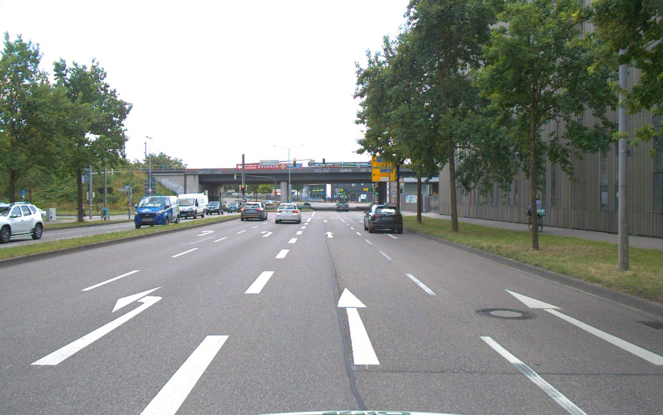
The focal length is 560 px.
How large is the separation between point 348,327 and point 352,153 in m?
38.4

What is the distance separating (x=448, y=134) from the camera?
26.5 m

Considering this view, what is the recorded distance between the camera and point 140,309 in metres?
7.94

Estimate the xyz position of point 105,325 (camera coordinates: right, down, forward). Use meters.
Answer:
(-2.88, 1.43, 6.93)

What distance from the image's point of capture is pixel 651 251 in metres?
15.4

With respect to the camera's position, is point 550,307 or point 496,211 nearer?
point 550,307

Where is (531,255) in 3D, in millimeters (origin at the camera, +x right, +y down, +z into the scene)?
(5110, 1284, 14644)

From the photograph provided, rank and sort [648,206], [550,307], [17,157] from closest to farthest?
[550,307], [648,206], [17,157]

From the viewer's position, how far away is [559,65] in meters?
15.7

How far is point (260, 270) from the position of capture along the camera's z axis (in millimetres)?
12653

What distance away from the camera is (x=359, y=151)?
44647mm

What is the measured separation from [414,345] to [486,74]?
1122 cm

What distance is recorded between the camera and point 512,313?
7.99m

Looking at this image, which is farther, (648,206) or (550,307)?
(648,206)

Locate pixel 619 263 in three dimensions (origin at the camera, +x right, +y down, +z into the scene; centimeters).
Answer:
(619, 123, 1222)

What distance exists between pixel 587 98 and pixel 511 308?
39.5 feet

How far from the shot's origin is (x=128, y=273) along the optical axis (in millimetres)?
11737

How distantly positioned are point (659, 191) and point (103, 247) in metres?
20.6

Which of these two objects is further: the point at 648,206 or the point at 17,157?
the point at 17,157

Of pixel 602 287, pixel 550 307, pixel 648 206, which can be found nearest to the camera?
pixel 550 307

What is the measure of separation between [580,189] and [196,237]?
19034mm

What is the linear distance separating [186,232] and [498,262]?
16.8 m

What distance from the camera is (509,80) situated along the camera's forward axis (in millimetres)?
15867
